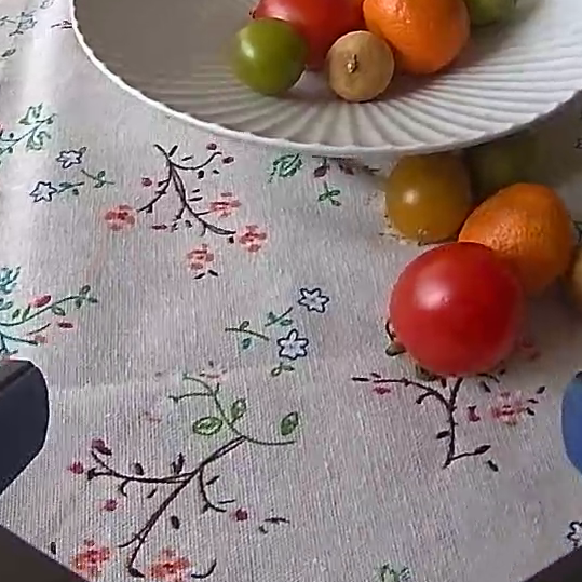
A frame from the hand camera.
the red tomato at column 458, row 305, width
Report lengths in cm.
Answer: 3.6 centimeters
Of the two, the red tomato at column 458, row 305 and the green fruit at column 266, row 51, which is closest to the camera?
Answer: the red tomato
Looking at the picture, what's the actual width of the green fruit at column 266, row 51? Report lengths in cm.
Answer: 2.6 centimeters
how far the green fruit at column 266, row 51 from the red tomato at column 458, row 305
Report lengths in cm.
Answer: 12.0 centimeters
